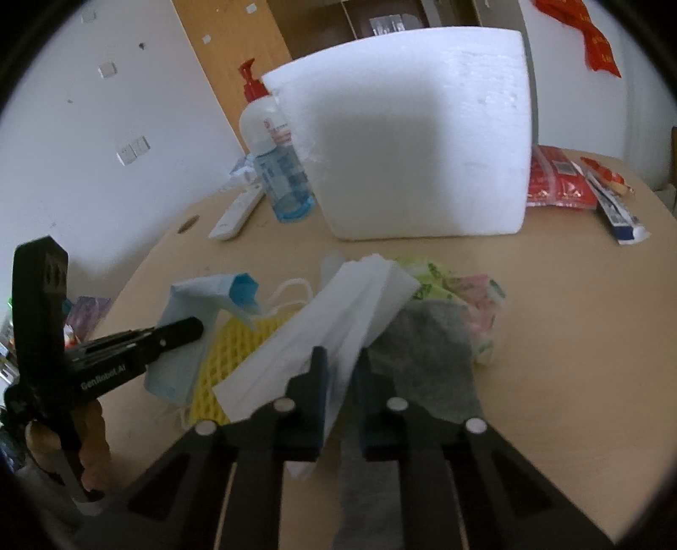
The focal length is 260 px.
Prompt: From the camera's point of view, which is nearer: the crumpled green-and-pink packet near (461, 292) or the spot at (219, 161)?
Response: crumpled green-and-pink packet near (461, 292)

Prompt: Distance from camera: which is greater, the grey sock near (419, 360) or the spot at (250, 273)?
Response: spot at (250, 273)

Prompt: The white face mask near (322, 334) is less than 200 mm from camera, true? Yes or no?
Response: yes

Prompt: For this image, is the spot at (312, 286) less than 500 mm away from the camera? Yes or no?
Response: yes

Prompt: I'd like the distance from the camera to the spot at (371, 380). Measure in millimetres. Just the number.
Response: 94

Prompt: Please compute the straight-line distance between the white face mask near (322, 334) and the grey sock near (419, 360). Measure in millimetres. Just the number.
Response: 51

